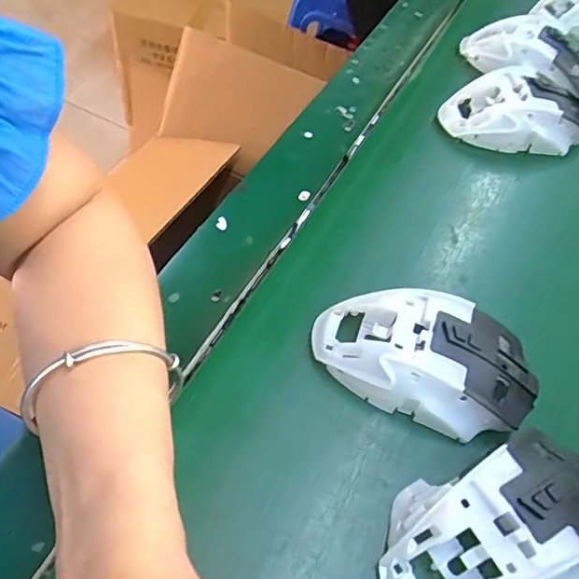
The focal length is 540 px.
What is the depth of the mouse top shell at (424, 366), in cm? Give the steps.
Edges: (316, 318), (533, 407)
Real size ≈ 12.5 cm
Size in pixels = √((533 − 316)² + (407 − 318)²) = 235 px
Depth = focal length × real size / size in pixels = 540 × 12.5 / 235 = 28.7 cm
